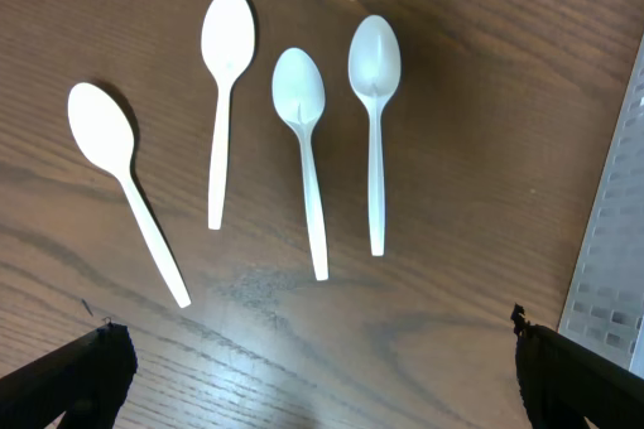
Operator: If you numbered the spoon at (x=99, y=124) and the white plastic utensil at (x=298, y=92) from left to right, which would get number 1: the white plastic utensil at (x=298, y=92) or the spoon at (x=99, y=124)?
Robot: The spoon.
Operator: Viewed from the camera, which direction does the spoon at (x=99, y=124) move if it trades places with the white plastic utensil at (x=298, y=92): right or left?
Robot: Right.
